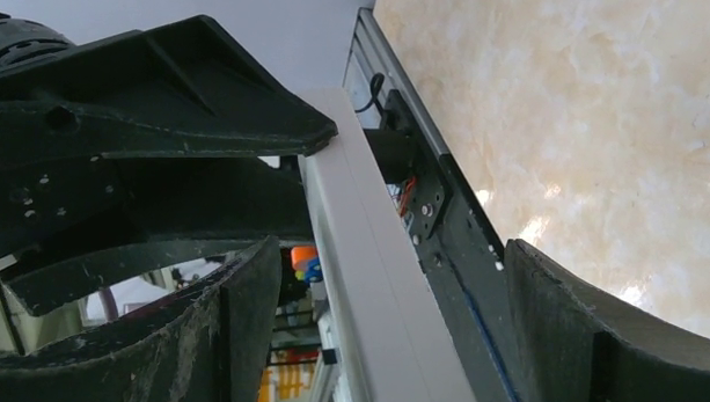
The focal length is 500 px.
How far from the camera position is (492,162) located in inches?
16.56

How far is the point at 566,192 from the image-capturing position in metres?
0.33

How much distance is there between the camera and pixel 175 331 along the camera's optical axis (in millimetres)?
85

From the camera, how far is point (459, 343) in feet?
1.53

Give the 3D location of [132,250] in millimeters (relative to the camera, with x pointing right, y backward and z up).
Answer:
(-81, -194, -18)

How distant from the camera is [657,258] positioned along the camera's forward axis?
0.857 ft

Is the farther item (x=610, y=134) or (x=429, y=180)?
(x=429, y=180)

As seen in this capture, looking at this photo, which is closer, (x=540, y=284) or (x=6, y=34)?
(x=540, y=284)

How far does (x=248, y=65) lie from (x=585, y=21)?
0.781ft

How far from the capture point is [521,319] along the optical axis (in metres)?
0.13

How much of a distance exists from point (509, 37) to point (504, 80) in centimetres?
3.4

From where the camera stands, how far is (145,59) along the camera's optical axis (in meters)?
0.18

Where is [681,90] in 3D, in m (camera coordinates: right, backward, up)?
(0.171, -0.243, 0.057)

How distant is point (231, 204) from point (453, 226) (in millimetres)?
319

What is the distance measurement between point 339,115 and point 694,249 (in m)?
0.20

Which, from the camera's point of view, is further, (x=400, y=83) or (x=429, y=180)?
(x=400, y=83)

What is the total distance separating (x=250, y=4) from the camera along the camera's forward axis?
721 millimetres

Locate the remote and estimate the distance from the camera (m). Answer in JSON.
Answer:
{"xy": [378, 292], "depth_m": 0.113}
